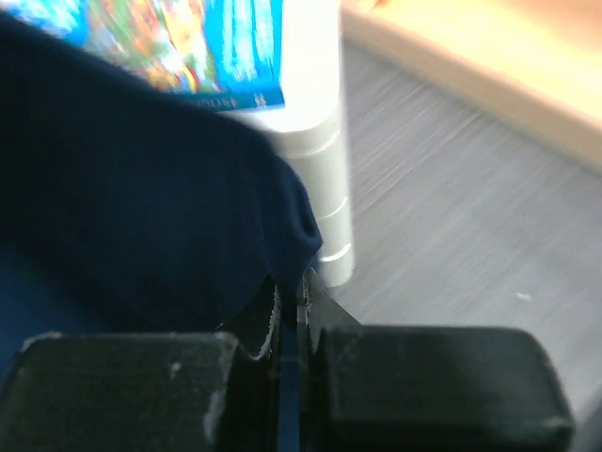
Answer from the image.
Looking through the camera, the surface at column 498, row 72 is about 45.4 cm away.
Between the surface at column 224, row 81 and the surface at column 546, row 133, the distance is 42.3 cm.
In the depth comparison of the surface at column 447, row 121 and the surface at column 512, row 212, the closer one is the surface at column 512, row 212.
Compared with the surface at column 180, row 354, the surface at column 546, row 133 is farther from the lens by 41.6 cm.
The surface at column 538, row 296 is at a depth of 37.3 cm.
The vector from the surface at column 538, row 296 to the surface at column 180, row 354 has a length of 42.8 cm.
